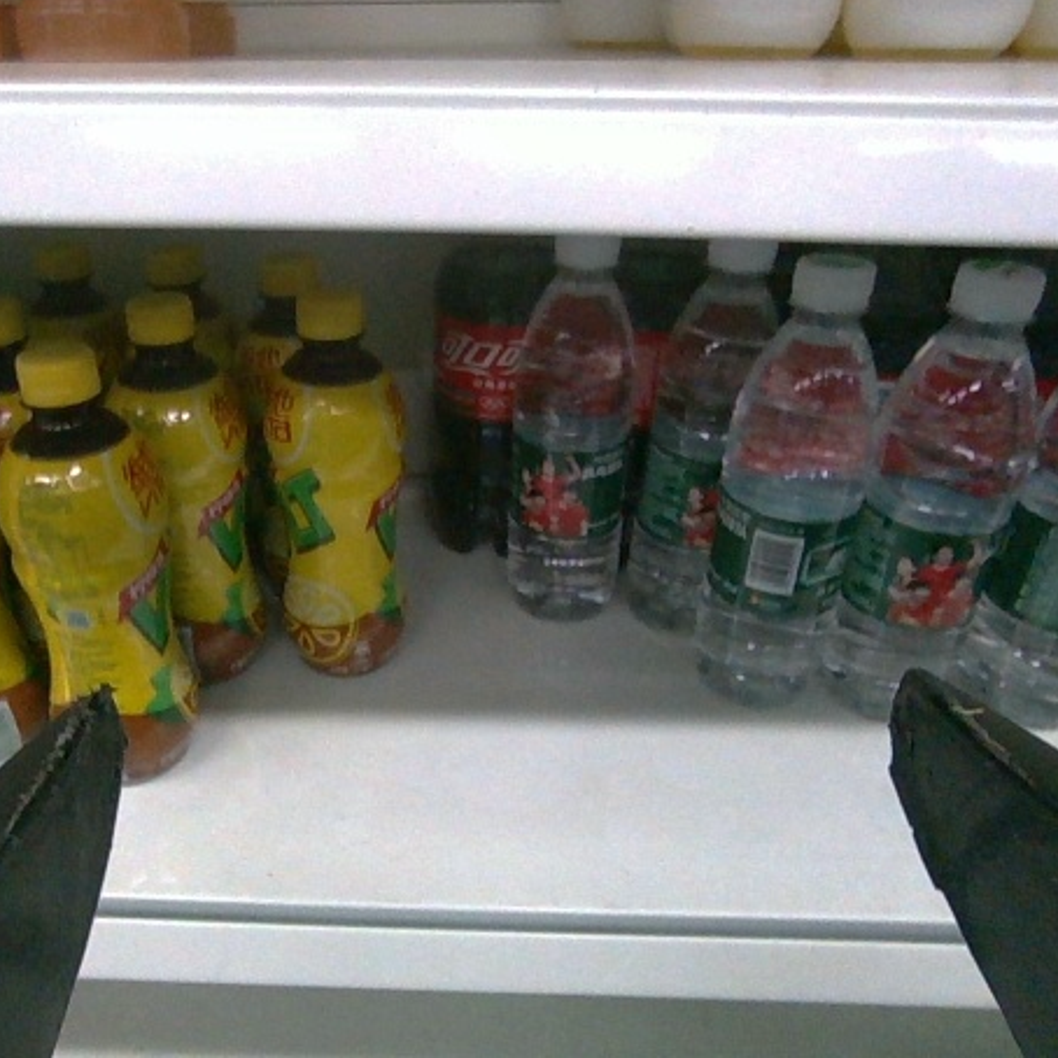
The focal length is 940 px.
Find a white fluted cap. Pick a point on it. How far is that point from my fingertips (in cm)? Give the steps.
Where the fingertips would meet: at (498, 731), depth: about 10.0 cm
White fluted cap: at (735, 255), depth: about 44.2 cm
Ahead = object depth - fingertip depth = 44.2 - 10.0 = 34.2 cm
Right of the fingertips: about 14.2 cm
Down from the fingertips: about -14.8 cm
Straight-line distance = sqrt(ahead^2 + right^2 + down^2) = sqrt(34.2^2 + 14.2^2 + (-14.8)^2) = 39.9 cm
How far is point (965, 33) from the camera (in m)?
0.341
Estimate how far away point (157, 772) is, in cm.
43.8
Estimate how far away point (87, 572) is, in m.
0.372
